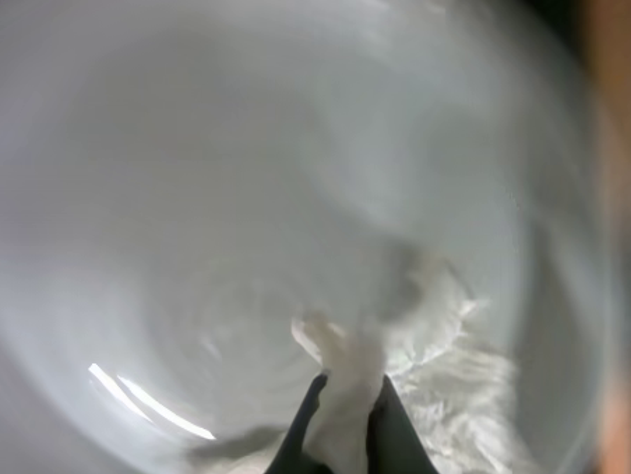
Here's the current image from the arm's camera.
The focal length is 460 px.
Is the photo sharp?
No, much of the photo is blurry.
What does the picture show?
A gripper's dark fingers are at a crumpled, white, cloth-like item over a round, shiny, pale dish.
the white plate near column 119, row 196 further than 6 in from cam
No
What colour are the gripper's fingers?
The gripper's fingers are black.
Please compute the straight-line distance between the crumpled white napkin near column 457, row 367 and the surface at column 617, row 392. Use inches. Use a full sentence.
Taking depth into account, the crumpled white napkin near column 457, row 367 and the surface at column 617, row 392 are 1.9 in apart.
